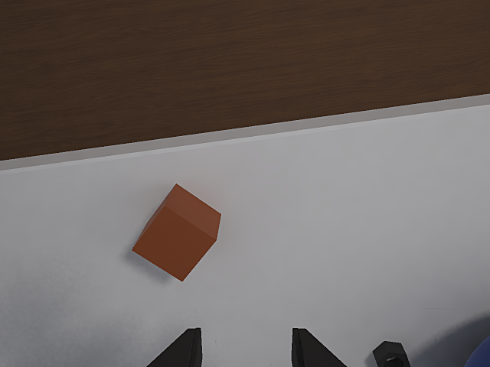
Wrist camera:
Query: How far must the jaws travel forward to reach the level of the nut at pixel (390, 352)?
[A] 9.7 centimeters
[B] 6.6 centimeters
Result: A
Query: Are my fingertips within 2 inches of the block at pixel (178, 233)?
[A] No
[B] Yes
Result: A
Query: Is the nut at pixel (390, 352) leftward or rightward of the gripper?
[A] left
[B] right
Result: B
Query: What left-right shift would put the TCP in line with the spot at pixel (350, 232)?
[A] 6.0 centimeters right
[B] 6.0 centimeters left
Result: A
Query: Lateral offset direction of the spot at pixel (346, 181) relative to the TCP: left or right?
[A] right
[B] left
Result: A
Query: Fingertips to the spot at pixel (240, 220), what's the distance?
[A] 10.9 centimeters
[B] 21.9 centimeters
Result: A
